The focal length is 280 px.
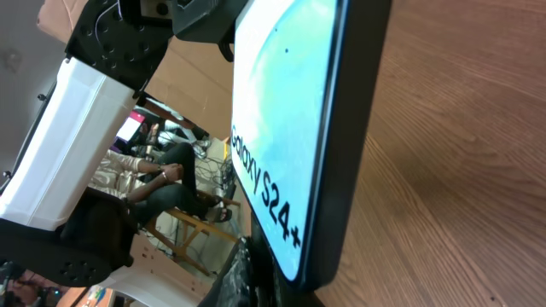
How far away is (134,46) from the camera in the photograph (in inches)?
8.00

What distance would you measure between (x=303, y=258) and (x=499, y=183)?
0.441 m

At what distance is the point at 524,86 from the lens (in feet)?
1.355

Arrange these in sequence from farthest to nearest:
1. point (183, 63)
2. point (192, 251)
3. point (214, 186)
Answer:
point (214, 186) → point (192, 251) → point (183, 63)

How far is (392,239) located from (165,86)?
67.5 centimetres

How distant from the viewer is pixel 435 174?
0.447 metres

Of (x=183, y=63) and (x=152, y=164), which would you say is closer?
(x=183, y=63)

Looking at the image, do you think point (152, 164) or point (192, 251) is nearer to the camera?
point (152, 164)

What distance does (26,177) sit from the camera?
24.7 centimetres

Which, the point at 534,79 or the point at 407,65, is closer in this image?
the point at 534,79

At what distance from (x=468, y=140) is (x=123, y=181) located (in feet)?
6.288

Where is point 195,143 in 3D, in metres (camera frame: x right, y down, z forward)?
(-0.979, -0.112, 3.629)

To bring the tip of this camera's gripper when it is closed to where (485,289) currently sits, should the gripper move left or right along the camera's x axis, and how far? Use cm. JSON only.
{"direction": "right", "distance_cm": 25.8}

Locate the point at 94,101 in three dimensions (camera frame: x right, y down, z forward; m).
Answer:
(-0.145, -0.042, 0.226)

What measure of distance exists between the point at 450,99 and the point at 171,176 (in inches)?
65.00

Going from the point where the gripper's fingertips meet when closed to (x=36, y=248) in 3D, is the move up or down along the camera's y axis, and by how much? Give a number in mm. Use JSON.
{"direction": "down", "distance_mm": 61}

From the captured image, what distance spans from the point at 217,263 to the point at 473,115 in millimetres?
2036

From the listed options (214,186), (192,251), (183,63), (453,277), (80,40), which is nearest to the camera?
(80,40)

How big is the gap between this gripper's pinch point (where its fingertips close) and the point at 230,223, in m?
2.275

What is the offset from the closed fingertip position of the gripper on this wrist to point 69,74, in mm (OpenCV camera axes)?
(-157, -96, 120)

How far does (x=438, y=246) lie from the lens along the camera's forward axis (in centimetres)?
39.1

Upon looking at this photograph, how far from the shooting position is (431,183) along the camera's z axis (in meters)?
0.443

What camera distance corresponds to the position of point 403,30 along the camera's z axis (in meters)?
0.697

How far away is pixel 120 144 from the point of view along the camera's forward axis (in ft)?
7.701

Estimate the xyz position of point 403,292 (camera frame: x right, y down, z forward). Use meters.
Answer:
(0.190, 0.202, 0.394)

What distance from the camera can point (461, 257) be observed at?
14.31 inches

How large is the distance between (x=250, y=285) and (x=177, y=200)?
1.761m
